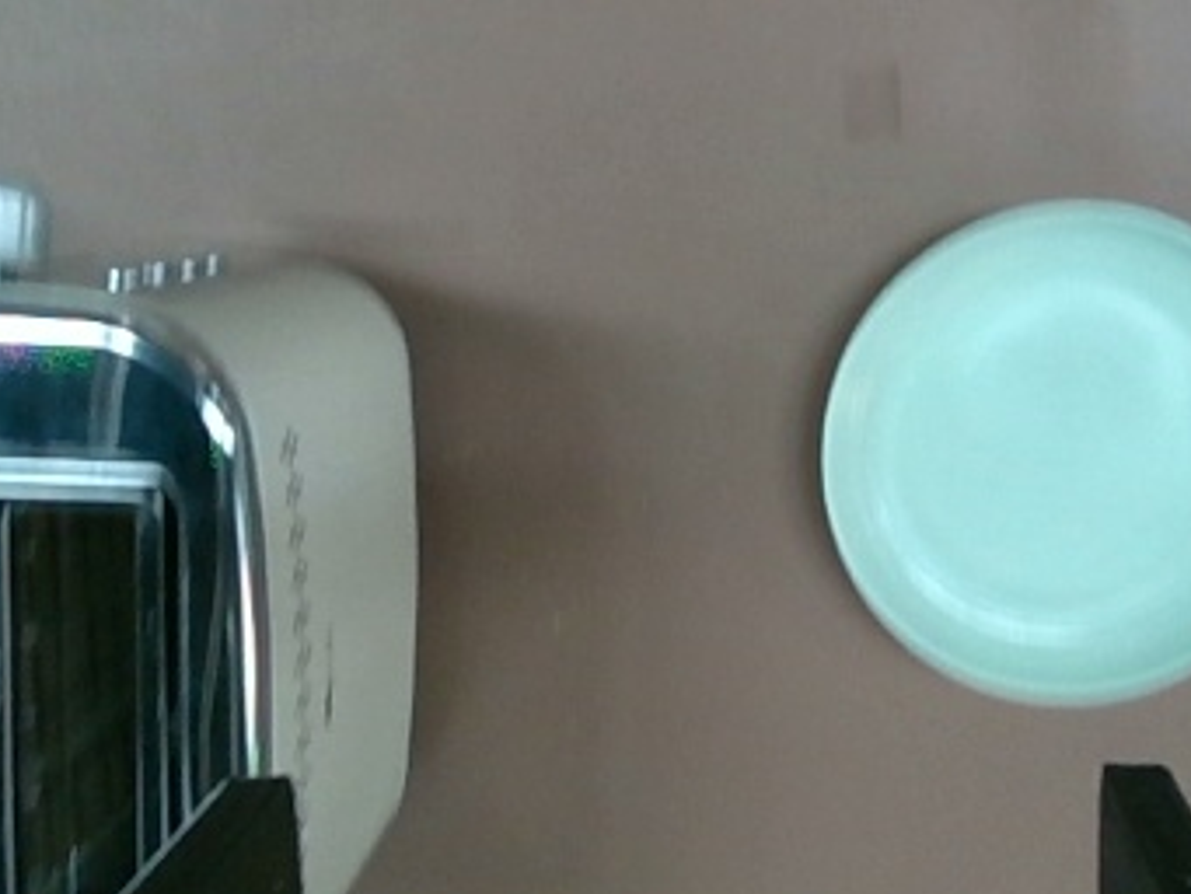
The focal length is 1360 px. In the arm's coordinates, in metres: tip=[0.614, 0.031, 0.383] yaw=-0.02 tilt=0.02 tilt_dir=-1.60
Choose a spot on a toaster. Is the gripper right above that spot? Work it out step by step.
Toaster: at (312, 487)
Spot straight below the gripper: (769, 337)
Gap right in the picture ≈ -0.140 m
Gap up in the picture ≈ -0.024 m
Picture right, in the arm's axes = (cos(yaw), sin(yaw)) = (cos(-0.02), sin(-0.02)) = (1.000, -0.020)
Picture up, in the arm's axes = (-sin(yaw), cos(yaw)) = (0.020, 1.000)
Move = gap right · picture right + gap up · picture up = -0.140 · (1.000, -0.020) + (-0.024) · (0.020, 1.000) = (-0.140, -0.021) m
Target = tip + move = (0.614, 0.031) + (-0.140, -0.021) = (0.474, 0.010) m
Length of the move = √((-0.140)² + (-0.021)²) = 0.142 m
Lined up (within 0.02 m)? 0.142 ≥ 0.02, so no
